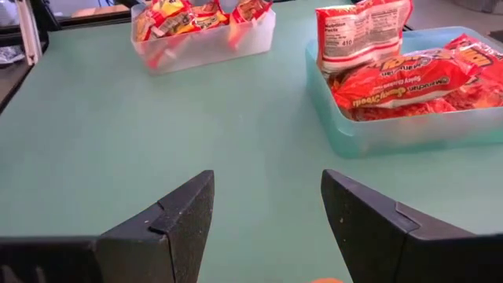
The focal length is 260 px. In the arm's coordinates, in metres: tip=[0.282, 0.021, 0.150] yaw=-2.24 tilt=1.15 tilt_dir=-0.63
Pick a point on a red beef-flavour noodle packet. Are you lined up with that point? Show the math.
Red beef-flavour noodle packet: pixel (479, 94)
Going straight down, the gripper lands: below the image
Error right in the image: about 0.248 m
Error up in the image: about 0.185 m
Image right, in the arm's axes = (cos(yaw), sin(yaw)) = (cos(-2.24), sin(-2.24)) = (-0.620, -0.784)
Image up, in the arm's axes = (-sin(yaw), cos(yaw)) = (0.784, -0.620)
Move = error right * image right + error up * image up = 0.248 * (-0.620, -0.784) + 0.185 * (0.784, -0.620) = (-0.009, -0.309) m
Target = tip + move = (0.282, 0.021) + (-0.009, -0.309) = (0.273, -0.288) m
Length of the move = sqrt((-0.009)^2 + (-0.309)^2) = 0.309 m
Lined up (within 0.02 m)? 0.309 >= 0.02, so no
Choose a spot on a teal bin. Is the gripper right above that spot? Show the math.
Teal bin: pixel (465, 128)
Going straight down, the gripper lands: below the image
Error right in the image: about 0.221 m
Error up in the image: about 0.148 m
Image right, in the arm's axes = (cos(yaw), sin(yaw)) = (cos(-2.24), sin(-2.24)) = (-0.620, -0.784)
Image up, in the arm's axes = (-sin(yaw), cos(yaw)) = (0.784, -0.620)
Move = error right * image right + error up * image up = 0.221 * (-0.620, -0.784) + 0.148 * (0.784, -0.620) = (-0.021, -0.265) m
Target = tip + move = (0.282, 0.021) + (-0.021, -0.265) = (0.261, -0.244) m
Length of the move = sqrt((-0.021)^2 + (-0.265)^2) = 0.266 m
Lined up (within 0.02 m)? 0.266 >= 0.02, so no
